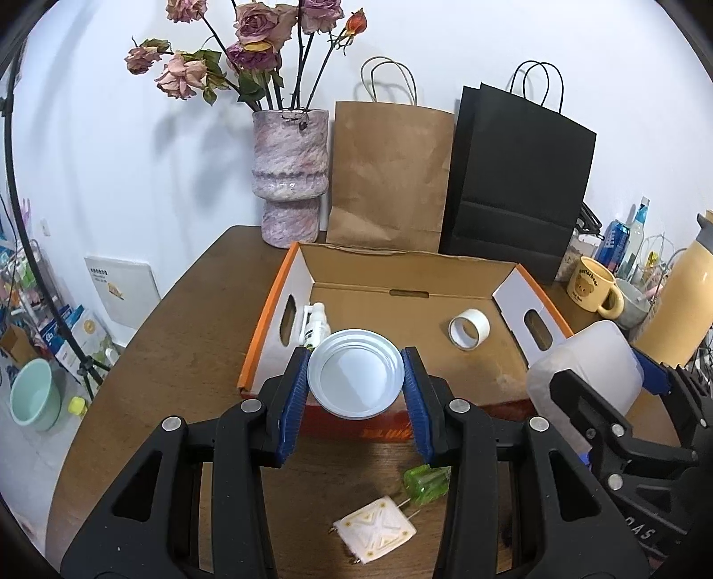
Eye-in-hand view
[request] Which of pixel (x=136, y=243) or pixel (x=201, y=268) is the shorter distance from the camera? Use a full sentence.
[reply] From the camera's viewpoint, the closer of pixel (x=136, y=243) and pixel (x=201, y=268) is pixel (x=201, y=268).
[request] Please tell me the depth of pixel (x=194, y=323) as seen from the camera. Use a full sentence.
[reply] The camera is separated from pixel (x=194, y=323) by 303 mm.
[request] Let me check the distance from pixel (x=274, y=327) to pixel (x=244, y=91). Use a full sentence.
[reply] The real-world distance between pixel (x=274, y=327) and pixel (x=244, y=91) is approximately 348 mm.
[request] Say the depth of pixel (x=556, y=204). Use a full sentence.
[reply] Measured from the camera, pixel (x=556, y=204) is 375 mm away.
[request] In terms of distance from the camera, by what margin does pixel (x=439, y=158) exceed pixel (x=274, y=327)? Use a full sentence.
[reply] From the camera, pixel (x=439, y=158) is more distant than pixel (x=274, y=327) by 174 mm.
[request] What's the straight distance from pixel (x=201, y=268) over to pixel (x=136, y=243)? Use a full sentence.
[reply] In the real scene, pixel (x=201, y=268) and pixel (x=136, y=243) are separated by 454 mm, point to point.
